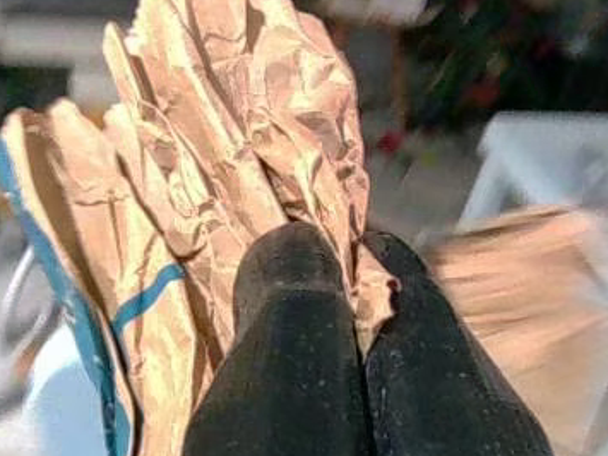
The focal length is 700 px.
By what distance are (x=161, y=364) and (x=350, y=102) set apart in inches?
2.22

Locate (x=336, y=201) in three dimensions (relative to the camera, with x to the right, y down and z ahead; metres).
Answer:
(0.005, -0.004, 0.104)

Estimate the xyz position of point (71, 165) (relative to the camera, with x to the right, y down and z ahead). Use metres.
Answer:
(-0.044, -0.012, 0.131)

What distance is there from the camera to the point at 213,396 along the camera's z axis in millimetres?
64

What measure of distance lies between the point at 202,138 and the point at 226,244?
0.022m

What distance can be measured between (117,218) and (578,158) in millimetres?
871

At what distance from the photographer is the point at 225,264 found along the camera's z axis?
110 millimetres

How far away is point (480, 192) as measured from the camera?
1.035m

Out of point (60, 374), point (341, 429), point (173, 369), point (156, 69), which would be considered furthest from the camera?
point (60, 374)

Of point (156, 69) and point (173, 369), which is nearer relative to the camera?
point (173, 369)

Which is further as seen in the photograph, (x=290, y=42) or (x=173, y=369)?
(x=290, y=42)

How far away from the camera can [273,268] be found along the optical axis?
79 mm

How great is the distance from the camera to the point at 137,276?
11.7 cm

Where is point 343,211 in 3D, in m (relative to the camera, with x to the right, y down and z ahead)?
(0.006, -0.002, 0.102)

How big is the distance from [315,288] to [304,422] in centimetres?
1.8

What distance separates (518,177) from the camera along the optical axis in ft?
3.000

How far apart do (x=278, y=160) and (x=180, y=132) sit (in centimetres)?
2.1

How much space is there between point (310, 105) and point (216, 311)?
40 mm

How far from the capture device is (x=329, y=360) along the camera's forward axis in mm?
64

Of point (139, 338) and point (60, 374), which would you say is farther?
point (60, 374)

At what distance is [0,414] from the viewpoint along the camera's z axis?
3.280ft

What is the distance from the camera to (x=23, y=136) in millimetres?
130

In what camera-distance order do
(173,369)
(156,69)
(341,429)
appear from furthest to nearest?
(156,69) → (173,369) → (341,429)
